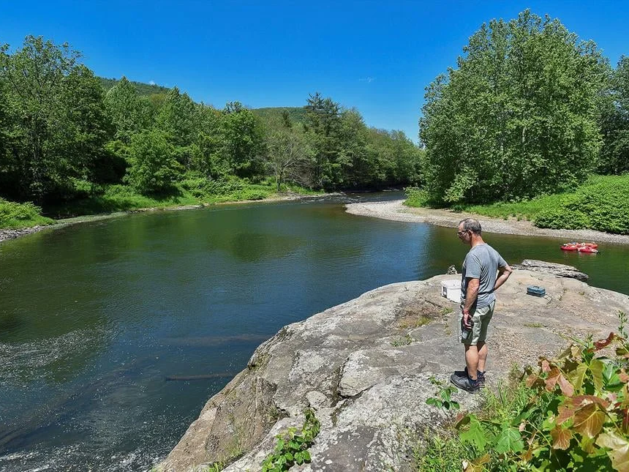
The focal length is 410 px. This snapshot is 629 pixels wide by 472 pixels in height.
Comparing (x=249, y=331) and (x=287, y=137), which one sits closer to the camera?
(x=249, y=331)

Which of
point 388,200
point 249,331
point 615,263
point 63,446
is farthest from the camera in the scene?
point 388,200

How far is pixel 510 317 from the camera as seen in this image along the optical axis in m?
9.15

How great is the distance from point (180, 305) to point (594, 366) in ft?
46.4

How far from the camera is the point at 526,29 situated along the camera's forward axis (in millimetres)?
35574

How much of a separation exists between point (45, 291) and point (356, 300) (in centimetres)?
1302

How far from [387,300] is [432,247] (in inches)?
599

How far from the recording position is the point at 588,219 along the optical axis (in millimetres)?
28284

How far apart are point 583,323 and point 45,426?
11.3 metres

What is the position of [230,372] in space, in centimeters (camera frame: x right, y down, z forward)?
(-208, 339, 1003)

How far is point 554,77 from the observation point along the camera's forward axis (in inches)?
1304

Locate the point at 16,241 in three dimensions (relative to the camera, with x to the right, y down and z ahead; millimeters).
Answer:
(-20115, 348, 26981)

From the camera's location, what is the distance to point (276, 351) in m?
8.32

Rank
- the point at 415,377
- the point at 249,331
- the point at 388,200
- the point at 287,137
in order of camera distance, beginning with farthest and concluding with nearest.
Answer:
the point at 287,137
the point at 388,200
the point at 249,331
the point at 415,377

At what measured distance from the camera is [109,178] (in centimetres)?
5399

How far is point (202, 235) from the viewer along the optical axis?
3016 cm

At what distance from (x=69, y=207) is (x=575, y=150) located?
154 ft

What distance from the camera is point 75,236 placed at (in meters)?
28.7

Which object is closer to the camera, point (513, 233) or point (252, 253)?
point (252, 253)

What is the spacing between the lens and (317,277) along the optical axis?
1844 cm

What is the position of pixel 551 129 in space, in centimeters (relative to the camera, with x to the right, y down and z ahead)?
(1949, -880, 3397)

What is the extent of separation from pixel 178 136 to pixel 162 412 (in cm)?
6699

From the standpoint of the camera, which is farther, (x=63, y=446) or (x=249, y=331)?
(x=249, y=331)
